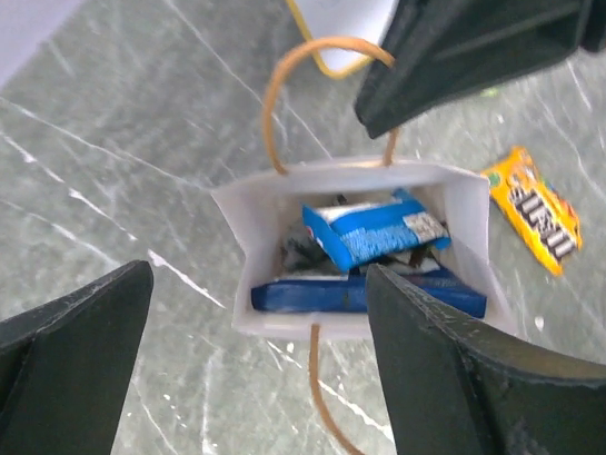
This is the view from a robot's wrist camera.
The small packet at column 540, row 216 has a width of 5.2 cm.
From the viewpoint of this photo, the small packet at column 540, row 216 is 42.3 cm away.
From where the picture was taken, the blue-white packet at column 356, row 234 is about 29.9 cm away.
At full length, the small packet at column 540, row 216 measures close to 10.9 cm.
